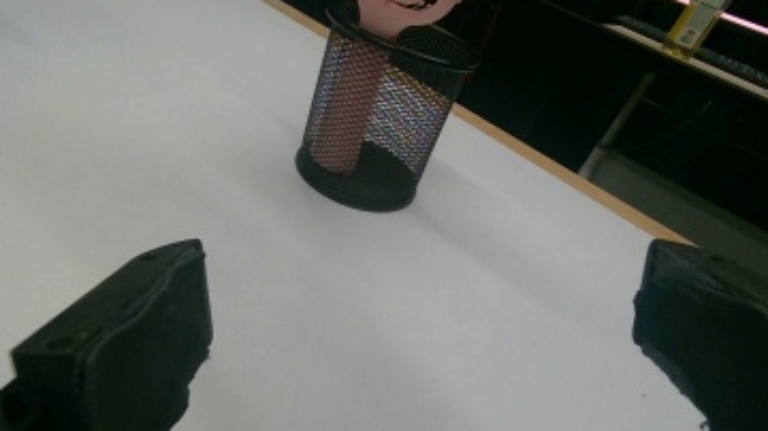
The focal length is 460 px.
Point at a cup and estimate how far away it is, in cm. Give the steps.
Position in the image: (380, 120)
Edge pixels: (315, 95), (441, 129)
Size in the image = sqrt((441 - 315)**2 + (129 - 95)**2) = 131 px
Physical size ~ 7.5 cm
Distance from the camera = focal length * physical size / size in the image = 460 * 7.5 / 131 = 26.3 cm
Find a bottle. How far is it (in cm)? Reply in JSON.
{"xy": [702, 3], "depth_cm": 102.8}
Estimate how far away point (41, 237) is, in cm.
19.0
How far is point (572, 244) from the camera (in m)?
0.341
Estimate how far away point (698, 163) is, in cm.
153.3
